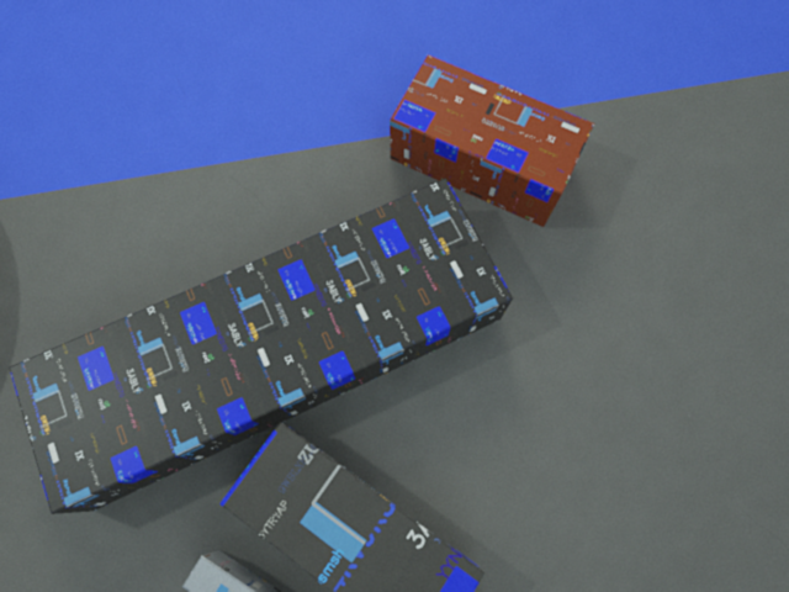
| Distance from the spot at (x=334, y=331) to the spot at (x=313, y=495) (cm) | 7.6 |
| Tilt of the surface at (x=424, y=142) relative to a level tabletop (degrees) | 89 |
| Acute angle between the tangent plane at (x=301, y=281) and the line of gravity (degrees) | 90 |
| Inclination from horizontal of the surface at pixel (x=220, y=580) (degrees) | 1 |
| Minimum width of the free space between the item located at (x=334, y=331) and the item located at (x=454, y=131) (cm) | 1.7 |
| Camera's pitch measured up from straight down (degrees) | 17 |
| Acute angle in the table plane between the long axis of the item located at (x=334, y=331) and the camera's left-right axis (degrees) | 25 |
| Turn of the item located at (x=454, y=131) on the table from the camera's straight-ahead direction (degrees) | 62 |
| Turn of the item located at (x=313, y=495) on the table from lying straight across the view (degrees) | 35 |
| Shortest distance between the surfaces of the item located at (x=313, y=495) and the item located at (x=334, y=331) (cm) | 0.6 |
